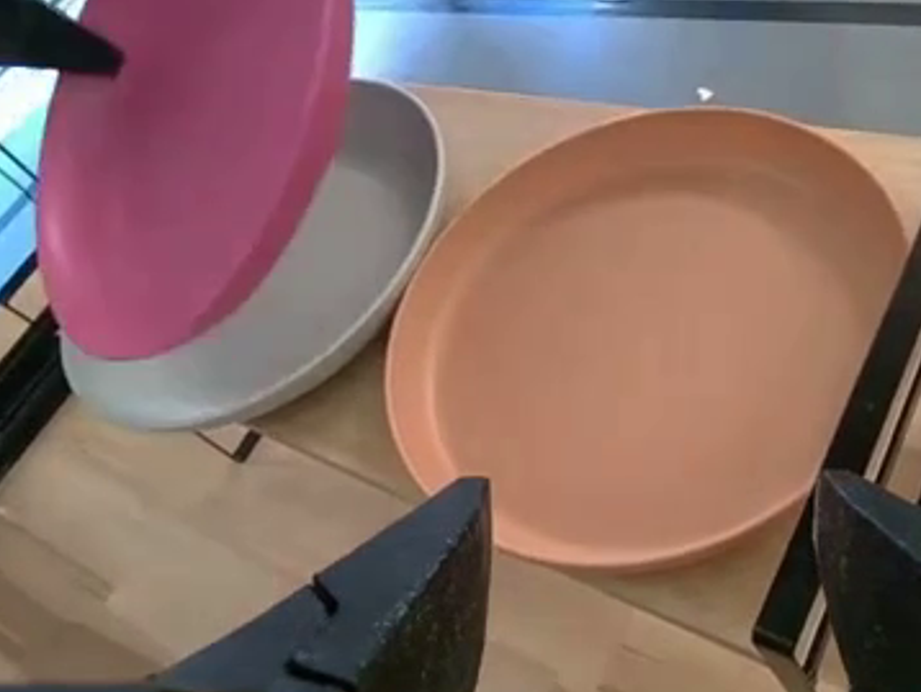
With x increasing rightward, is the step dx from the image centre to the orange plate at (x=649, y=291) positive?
yes

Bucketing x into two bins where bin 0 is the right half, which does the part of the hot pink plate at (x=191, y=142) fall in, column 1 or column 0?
column 1

